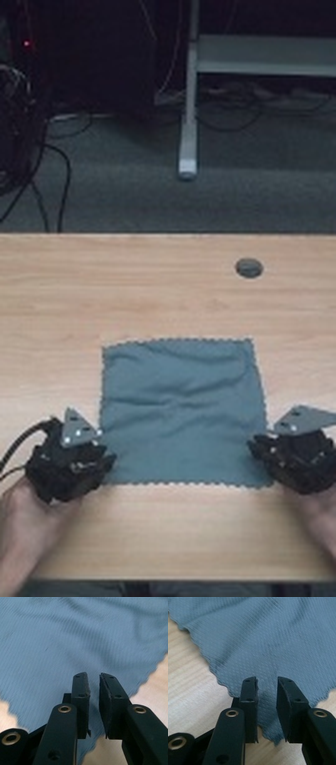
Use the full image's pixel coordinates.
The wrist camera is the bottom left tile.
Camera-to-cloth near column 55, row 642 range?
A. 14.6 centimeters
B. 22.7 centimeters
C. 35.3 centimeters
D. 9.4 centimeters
A
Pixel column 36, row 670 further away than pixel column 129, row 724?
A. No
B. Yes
B
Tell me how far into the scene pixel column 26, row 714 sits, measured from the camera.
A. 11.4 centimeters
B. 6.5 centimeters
A
